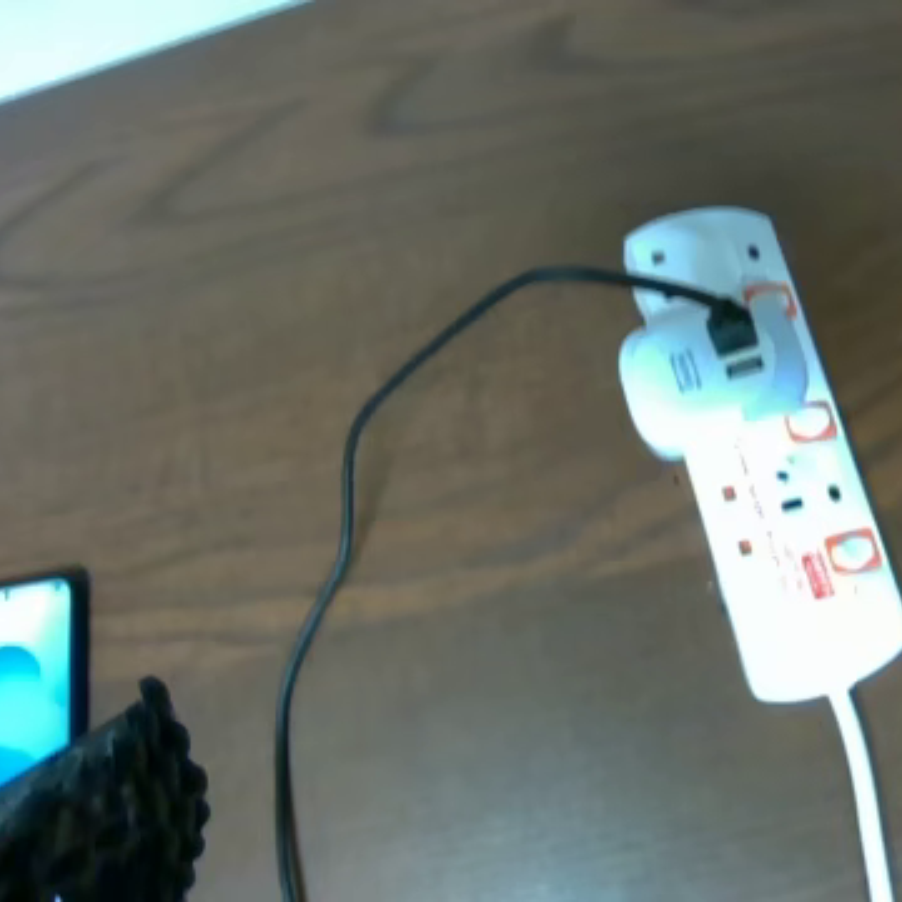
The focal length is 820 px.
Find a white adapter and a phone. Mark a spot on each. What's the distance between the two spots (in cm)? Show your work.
White adapter: pixel (740, 417), depth ≈ 30.1 cm
Phone: pixel (11, 667), depth ≈ 37.9 cm
Gap across the image ≈ 34.6 cm
Depth gap = 37.9 − 30.1 = 7.8 cm
Distance = √(gap across the image² + depth gap²) = √(34.6² + 7.8²) = 35.5 cm
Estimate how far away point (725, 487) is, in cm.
32.6
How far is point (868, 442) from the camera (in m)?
0.348
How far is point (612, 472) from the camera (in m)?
0.362
